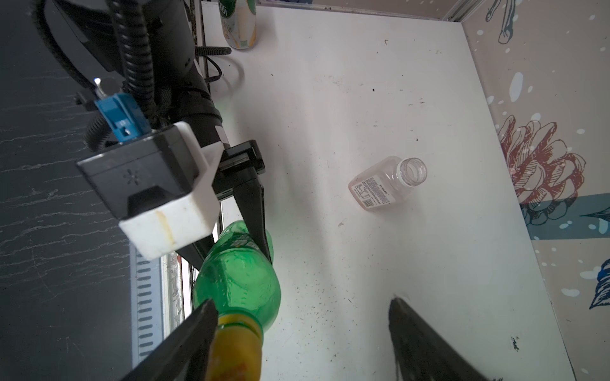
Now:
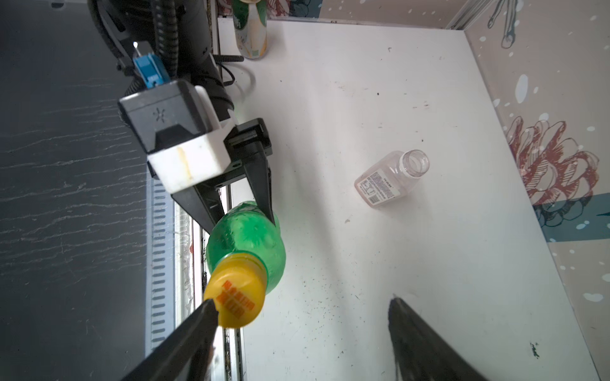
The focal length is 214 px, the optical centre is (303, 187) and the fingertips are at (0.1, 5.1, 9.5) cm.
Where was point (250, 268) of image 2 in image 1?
[245, 338]
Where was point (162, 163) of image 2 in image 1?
[137, 230]
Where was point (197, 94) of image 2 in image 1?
[179, 134]
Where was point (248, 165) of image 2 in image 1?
[240, 194]
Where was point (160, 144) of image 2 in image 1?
[134, 209]
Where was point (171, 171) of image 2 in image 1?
[149, 237]
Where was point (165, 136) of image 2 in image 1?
[139, 199]
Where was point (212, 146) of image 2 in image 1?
[199, 206]
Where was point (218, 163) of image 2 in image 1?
[207, 225]
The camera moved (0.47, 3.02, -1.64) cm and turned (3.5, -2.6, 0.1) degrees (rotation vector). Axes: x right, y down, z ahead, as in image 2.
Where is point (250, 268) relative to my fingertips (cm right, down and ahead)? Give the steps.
In image 1: (245, 338)
Lens distortion: small
Corrected for the turn = (245, 338) rotated by (-3.5, 2.6, -0.1) degrees = (253, 357)
Parallax in y = 357 − 268 = 89 px
Pixels from centre = 357 − 187 = 170 px
Depth = (focal length × move down − pixels from centre × move ahead) / parallax = (214 × 3.02 − 170 × (-1.64)) / 89 = (646.28 − (-278.8)) / 89 = 925.08 / 89 = 10.4 cm
Right of the camera ≈ -2.6 cm
Down from the camera ≈ 3.6 cm
Offset = (right, down, depth) − fingertips = (-2.6, 3.6, 10.4) − (0.1, 5.1, 9.5) = (-2.7, -1.5, 0.9) cm
Is that point where the fingertips would close? maybe
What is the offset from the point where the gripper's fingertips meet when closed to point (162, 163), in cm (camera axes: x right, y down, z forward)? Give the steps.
In image 1: (137, 230)
Lens distortion: small
Corrected for the turn = (137, 230) rotated by (-3.5, 2.6, -0.1) degrees = (150, 242)
Parallax in y = 242 − 163 = 79 px
Pixels from centre = 242 − 187 = 55 px
Depth = (focal length × move down − pixels from centre × move ahead) / parallax = (214 × 3.02 − 55 × (-1.64)) / 79 = (646.28 − (-90.2)) / 79 = 736.48 / 79 = 9.3 cm
Right of the camera = (x − centre x) × depth / focal length = (162 − 303) × 9.3 / 214 = -6.1 cm
Down from the camera = (y − centre y) × depth / focal length = (163 − 187) × 9.3 / 214 = -1.0 cm
Offset = (right, down, depth) − fingertips = (-6.1, -1.0, 9.3) − (0.1, 5.1, 9.5) = (-6.2, -6.1, -0.2) cm
Is that point where the fingertips would close? no
